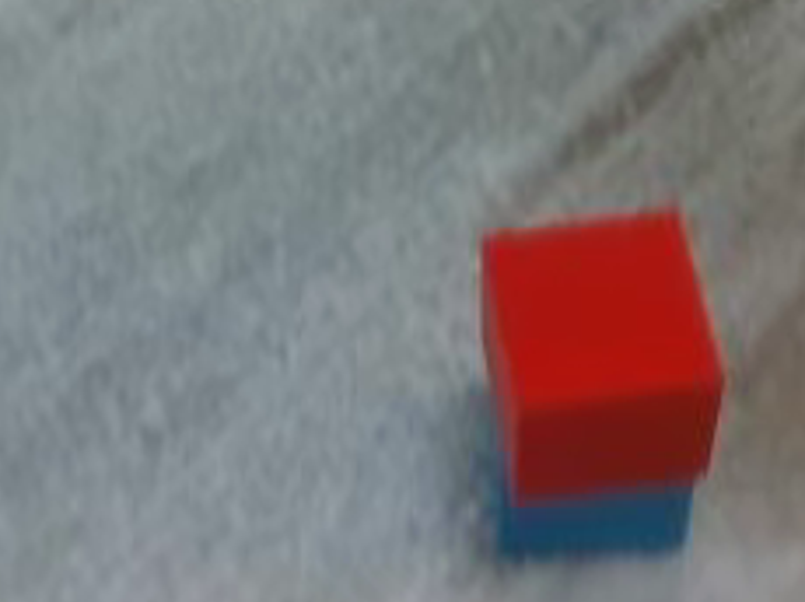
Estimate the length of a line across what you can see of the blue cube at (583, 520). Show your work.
Physical span ≈ 3.8 cm
Opposite edges: (499, 510), (687, 534)
Span in pixels = √((687 − 499)² + (534 − 510)²) = 190 px
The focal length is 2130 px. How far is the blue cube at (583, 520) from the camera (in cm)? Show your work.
Distance = focal length × physical span ÷ span in pixels = 2130 × 3.8 ÷ 190 = 42.6 cm
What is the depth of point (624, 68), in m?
0.50
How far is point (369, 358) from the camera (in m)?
0.46
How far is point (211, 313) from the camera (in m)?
0.47
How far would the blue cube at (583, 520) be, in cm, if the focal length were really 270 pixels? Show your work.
Distance = focal length × physical span ÷ span in pixels = 270 × 3.8 ÷ 190 = 5.4 cm
